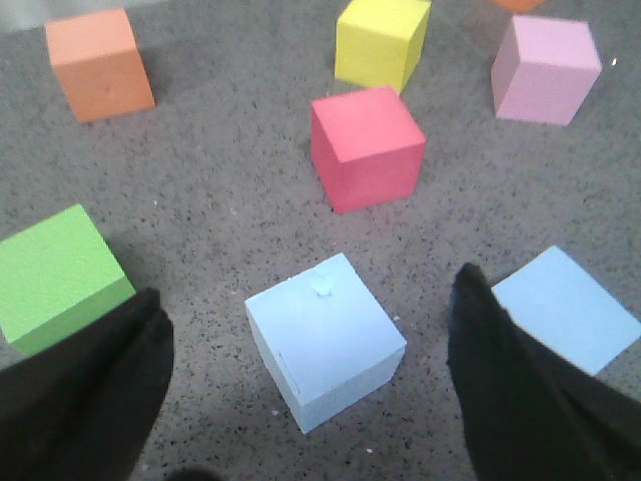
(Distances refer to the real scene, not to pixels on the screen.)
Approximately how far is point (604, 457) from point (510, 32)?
0.403 meters

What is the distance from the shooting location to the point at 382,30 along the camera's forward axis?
390mm

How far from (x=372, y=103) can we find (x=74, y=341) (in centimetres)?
28.6

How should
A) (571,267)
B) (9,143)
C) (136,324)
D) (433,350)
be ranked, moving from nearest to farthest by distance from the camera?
(136,324) < (571,267) < (433,350) < (9,143)

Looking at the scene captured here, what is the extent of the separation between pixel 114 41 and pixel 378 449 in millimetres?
334

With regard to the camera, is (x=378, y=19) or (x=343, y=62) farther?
(x=343, y=62)

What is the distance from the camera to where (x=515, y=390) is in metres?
0.084

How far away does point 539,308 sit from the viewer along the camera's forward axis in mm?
242

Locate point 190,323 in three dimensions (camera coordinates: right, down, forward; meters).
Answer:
(-0.081, 0.065, 0.307)

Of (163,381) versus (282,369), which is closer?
(163,381)

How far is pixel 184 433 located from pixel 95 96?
26.3 cm

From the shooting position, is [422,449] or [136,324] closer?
[136,324]

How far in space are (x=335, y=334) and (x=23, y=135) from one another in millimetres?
313

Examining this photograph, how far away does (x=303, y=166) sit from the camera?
15.03 inches

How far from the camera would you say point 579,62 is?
36.9cm

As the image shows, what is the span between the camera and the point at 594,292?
0.245 meters

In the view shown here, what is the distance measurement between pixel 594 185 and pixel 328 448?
27.4cm

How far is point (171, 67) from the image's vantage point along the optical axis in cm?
44.8

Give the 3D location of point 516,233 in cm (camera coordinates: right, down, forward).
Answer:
(13.8, 1.1, 34.9)

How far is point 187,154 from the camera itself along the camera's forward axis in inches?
15.21

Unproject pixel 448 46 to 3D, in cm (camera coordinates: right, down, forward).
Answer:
(12.2, -16.5, 47.5)

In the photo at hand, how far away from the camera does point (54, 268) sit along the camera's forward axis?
257mm

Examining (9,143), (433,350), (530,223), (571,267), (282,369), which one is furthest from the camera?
(9,143)
